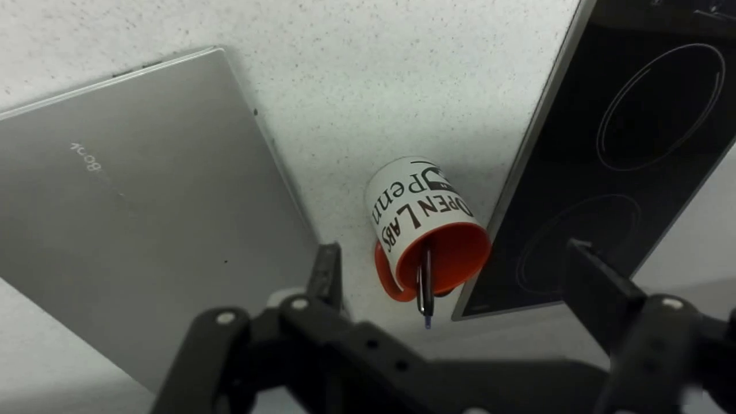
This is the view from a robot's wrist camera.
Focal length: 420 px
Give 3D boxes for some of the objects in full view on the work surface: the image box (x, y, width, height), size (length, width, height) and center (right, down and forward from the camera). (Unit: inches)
- white and orange mug: [365, 156, 126, 146], [3.9, 3.5, 3.9], [1.6, 0.8, 15.1] in

